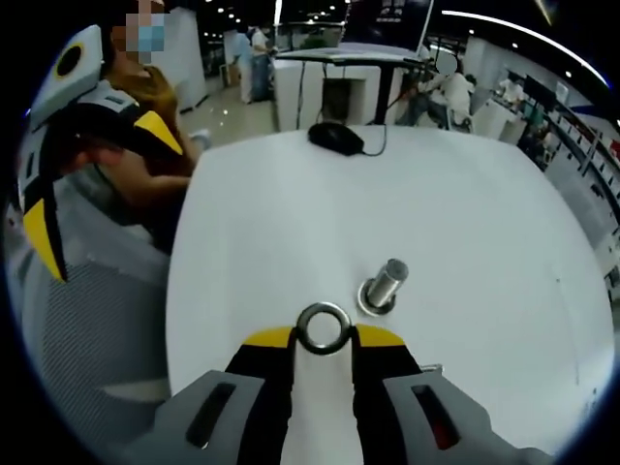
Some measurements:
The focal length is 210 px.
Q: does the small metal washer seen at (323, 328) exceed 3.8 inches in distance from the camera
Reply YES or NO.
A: YES
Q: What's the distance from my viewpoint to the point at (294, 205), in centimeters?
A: 26.0 centimeters
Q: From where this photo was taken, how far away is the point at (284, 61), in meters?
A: 1.608 meters
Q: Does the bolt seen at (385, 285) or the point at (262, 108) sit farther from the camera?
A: the point at (262, 108)
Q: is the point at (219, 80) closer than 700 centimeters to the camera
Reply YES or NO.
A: YES
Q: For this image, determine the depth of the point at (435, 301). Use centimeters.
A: 18.1 centimeters
